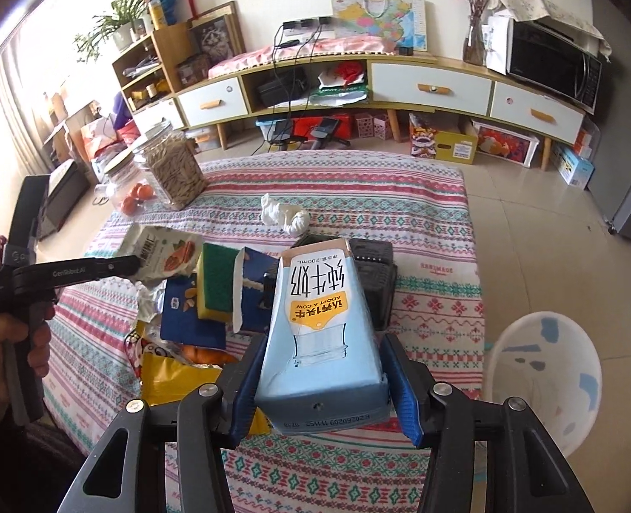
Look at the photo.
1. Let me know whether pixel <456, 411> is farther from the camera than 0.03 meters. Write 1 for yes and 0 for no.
1
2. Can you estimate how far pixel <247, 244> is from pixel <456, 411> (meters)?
0.318 meters.
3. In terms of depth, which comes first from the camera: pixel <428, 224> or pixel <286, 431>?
Pixel <286, 431>.
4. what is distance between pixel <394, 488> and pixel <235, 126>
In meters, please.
1.527 meters.
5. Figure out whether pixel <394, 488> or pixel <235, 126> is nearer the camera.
Pixel <394, 488>.
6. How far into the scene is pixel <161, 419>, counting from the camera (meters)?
0.060 meters.
